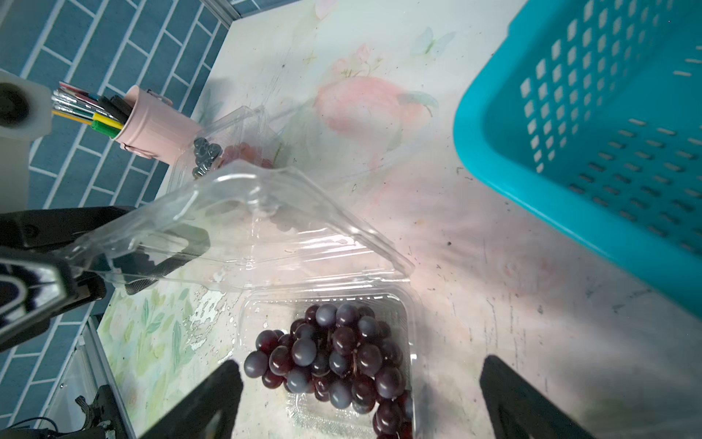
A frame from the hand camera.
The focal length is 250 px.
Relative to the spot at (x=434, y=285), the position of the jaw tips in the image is lower.
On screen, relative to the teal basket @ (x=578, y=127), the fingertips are lower.
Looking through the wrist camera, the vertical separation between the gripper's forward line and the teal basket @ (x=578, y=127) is 7 cm up.
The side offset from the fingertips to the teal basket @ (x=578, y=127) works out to 16 cm to the right.
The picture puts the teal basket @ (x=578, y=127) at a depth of 18 cm.
